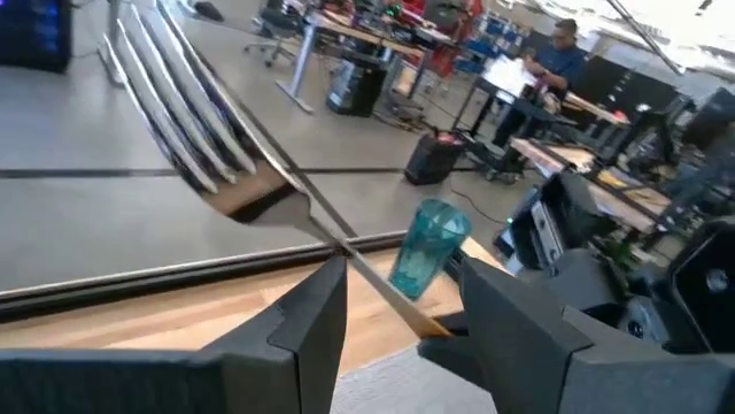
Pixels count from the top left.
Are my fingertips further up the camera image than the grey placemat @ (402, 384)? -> yes
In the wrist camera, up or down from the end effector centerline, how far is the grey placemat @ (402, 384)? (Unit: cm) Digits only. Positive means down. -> +31.8
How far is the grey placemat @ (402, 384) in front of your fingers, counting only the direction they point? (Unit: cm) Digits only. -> 27.6
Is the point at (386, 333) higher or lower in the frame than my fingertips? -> lower
